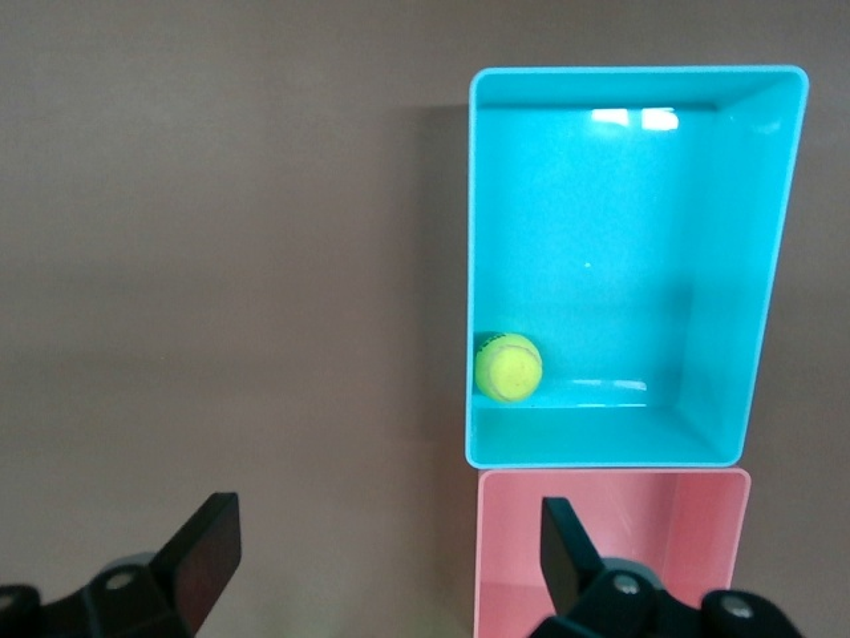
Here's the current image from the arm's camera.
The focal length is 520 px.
If the hand keeps moving straight where it points, how far until the fingertips are level with the blue bin near (630, 189), in m?
Answer:
About 0.339 metres.
What left-right shift would put the TCP in line with the blue bin near (630, 189), in m?
Answer:
Right: 0.205 metres.
How much do the fingers need to go left or right to get in line with the tennis ball near (509, 364), in m?
Answer:
Right: 0.088 metres.
how far ahead of the gripper tips is the tennis ball near (509, 364) along its axis
(Unit: m)
Answer:
About 0.309 metres.
